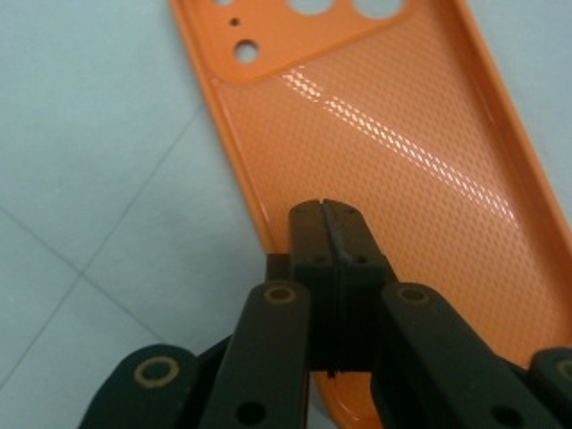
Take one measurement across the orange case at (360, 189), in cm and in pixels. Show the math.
Actual size ≈ 8.2 cm
Edge pixels: (260, 235), (517, 118)
Size in the image = √((517 - 260)² + (235 - 118)²) = 282 px
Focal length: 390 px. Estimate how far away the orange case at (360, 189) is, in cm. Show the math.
Distance = focal length × actual size / size in the image = 390 × 8.2 / 282 = 11.3 cm
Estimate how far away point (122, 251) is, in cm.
12.4
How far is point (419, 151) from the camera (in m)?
0.115
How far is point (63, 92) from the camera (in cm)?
13.0
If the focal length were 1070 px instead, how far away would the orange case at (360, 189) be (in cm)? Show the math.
Distance = focal length × actual size / size in the image = 1070 × 8.2 / 282 = 31.1 cm
